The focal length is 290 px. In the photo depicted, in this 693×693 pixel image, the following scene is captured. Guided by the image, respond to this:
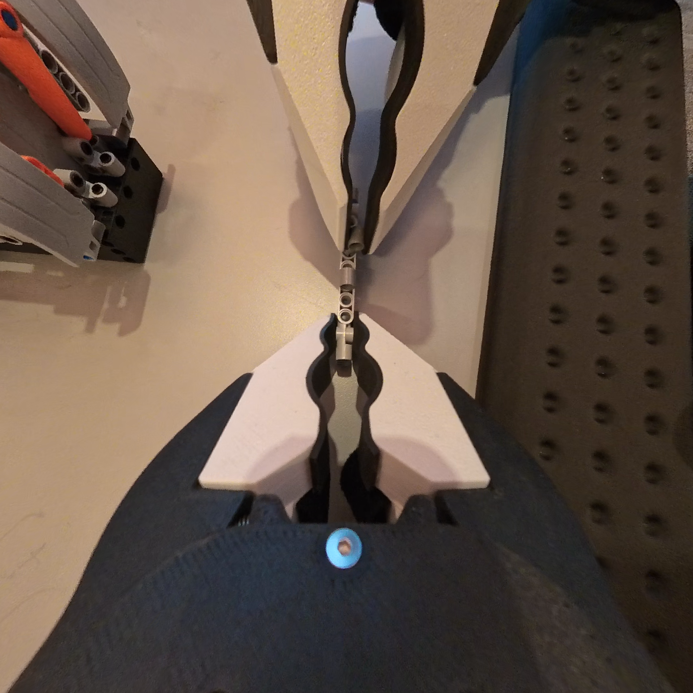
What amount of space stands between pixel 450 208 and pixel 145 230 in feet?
0.567

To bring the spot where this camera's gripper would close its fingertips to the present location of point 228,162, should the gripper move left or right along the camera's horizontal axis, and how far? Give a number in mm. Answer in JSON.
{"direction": "left", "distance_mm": 70}

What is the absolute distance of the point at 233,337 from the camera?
15.4cm

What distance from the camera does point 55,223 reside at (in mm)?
105

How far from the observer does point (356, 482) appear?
14.2 centimetres

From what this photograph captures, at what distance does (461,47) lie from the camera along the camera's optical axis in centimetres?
8.4

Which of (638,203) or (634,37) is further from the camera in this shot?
(634,37)

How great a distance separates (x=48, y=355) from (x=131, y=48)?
0.648 ft

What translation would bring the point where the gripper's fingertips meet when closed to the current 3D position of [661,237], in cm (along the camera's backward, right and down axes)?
(-0.1, 16.5, -4.2)

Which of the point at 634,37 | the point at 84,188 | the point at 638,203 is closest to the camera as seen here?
the point at 84,188

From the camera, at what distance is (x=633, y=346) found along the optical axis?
0.141 m

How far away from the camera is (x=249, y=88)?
18.3 cm

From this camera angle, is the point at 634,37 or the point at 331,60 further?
the point at 634,37

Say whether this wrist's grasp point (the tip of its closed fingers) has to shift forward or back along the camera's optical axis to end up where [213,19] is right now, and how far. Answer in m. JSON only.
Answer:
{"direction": "forward", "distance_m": 0.040}

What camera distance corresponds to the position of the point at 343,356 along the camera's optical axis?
13.1 cm

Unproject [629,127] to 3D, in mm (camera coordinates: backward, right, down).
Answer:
(-166, 161, -125)

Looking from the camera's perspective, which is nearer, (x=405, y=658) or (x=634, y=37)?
(x=405, y=658)

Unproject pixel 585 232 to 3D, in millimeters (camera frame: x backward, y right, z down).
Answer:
(-153, 126, -60)

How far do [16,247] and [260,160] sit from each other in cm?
13.7

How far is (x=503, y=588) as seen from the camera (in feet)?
0.146

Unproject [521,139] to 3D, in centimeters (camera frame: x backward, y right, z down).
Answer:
(-17.1, 10.2, -12.1)

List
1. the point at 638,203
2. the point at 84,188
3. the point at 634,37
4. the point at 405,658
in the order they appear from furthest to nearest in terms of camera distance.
the point at 634,37 > the point at 638,203 > the point at 84,188 > the point at 405,658

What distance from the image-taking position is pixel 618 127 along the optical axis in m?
0.166

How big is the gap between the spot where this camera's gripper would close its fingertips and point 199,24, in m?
0.221

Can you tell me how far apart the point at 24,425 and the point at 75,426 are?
0.078 ft

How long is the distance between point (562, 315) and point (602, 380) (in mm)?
35

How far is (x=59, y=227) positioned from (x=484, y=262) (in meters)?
0.196
